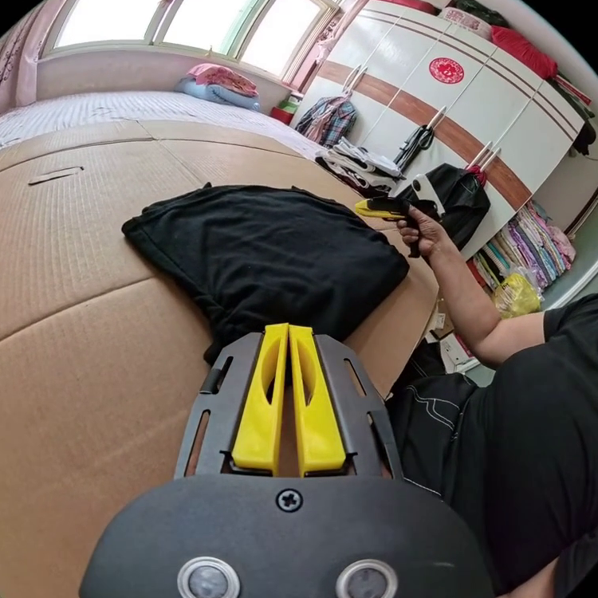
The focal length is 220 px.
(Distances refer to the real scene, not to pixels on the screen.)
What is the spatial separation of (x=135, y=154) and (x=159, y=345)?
56.9 centimetres

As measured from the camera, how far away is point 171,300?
0.767 ft

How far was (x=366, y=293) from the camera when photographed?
38.6 cm

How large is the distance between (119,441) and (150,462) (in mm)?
32

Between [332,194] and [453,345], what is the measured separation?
2.341m

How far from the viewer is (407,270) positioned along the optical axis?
23.99 inches

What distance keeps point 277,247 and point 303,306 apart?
5.50 inches

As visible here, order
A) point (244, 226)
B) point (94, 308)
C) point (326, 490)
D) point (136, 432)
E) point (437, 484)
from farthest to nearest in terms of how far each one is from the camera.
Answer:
point (244, 226)
point (437, 484)
point (94, 308)
point (136, 432)
point (326, 490)

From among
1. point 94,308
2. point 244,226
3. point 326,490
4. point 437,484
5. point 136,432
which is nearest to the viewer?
point 326,490

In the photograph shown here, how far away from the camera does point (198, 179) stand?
1.473 ft

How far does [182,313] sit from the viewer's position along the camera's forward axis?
0.757 ft

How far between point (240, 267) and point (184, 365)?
13.9 centimetres

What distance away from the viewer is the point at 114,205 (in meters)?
0.284

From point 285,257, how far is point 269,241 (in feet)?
0.145

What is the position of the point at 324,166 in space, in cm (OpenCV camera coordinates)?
(16.1, -80.7, 125.0)

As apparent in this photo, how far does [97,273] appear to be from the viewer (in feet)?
0.665

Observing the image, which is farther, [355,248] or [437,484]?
[355,248]

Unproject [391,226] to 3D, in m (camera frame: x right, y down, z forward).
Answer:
(0.405, -0.319, 0.922)

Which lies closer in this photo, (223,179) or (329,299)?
(329,299)

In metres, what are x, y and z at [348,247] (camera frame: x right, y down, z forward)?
(0.110, -0.116, 0.496)

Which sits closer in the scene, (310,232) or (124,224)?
(124,224)

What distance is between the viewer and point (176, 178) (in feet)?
1.371

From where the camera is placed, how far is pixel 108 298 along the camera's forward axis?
0.194 metres
